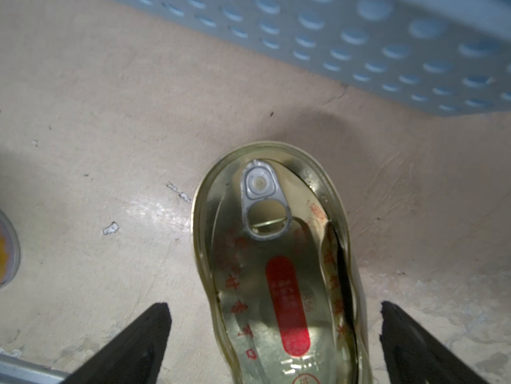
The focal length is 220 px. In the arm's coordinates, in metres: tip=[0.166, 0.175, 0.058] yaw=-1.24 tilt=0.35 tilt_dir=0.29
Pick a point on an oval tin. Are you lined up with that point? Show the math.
Oval tin: pixel (283, 270)
Where the gripper would land: (275, 306)
Gap right in the picture ≈ 0.003 m
Gap up in the picture ≈ 0.016 m
Picture right, in the arm's axes = (cos(yaw), sin(yaw)) = (cos(-1.24), sin(-1.24)) = (0.325, -0.946)
Picture up, in the arm's axes = (-sin(yaw), cos(yaw)) = (0.946, 0.325)
Move = gap right · picture right + gap up · picture up = 0.003 · (0.325, -0.946) + 0.016 · (0.946, 0.325) = (0.016, 0.002) m
Target = tip + move = (0.166, 0.175) + (0.016, 0.002) = (0.182, 0.177) m
Length of the move = √(0.016² + 0.002²) = 0.016 m
Lined up (within 0.02 m)? 0.016 < 0.02, so yes
